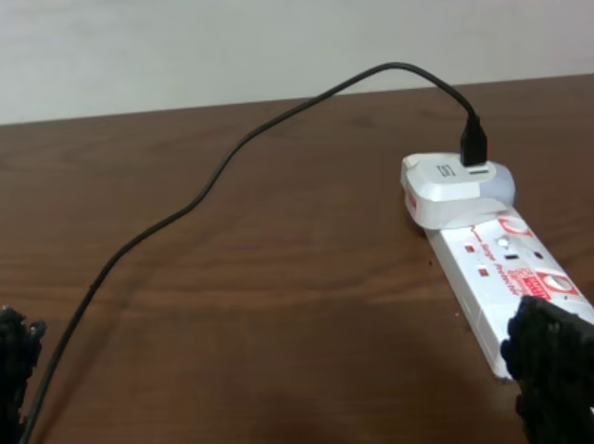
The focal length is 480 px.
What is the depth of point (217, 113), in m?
0.602
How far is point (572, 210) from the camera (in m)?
0.375
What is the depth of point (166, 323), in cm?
31.9
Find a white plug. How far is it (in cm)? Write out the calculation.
Location: (456, 194)
Edges: (405, 190), (514, 190)
Span in pixels = 514 - 405 = 109 px
Physical span ≈ 7.2 cm
Depth = focal length · physical span / span in pixels = 480 · 7.2 / 109 = 31.7 cm
